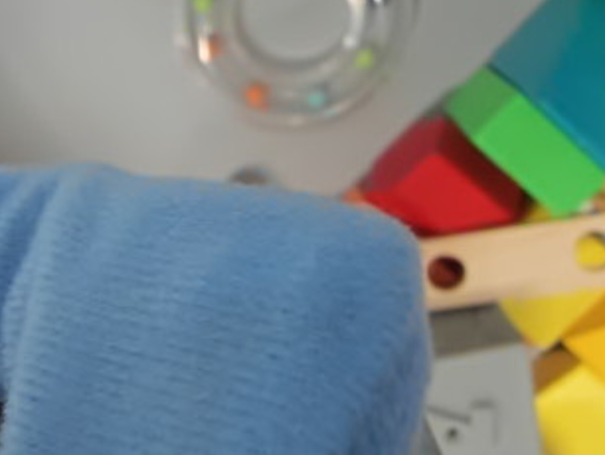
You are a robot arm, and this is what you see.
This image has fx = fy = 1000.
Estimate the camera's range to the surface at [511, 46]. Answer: 14.6 inches
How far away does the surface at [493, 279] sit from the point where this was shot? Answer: 14.3 inches
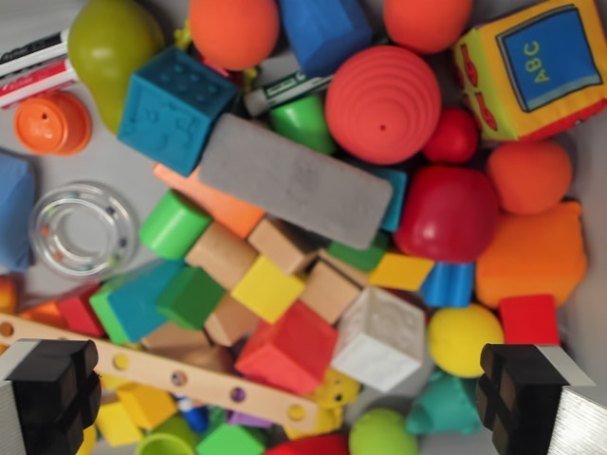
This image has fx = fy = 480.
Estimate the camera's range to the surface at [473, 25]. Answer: 14.2 inches
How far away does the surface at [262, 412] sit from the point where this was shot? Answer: 15.6 inches
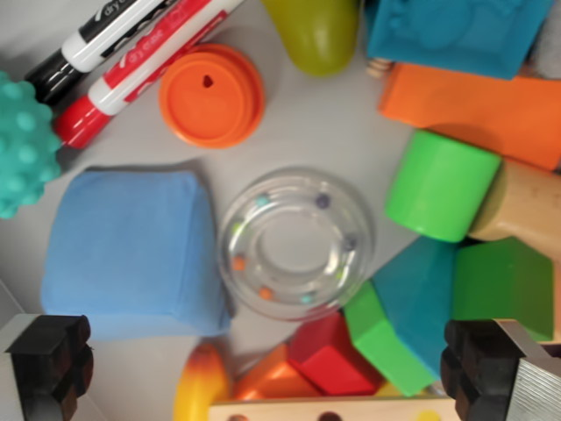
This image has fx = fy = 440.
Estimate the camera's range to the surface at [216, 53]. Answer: 8.2 inches
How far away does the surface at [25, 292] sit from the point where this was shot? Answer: 9.6 inches
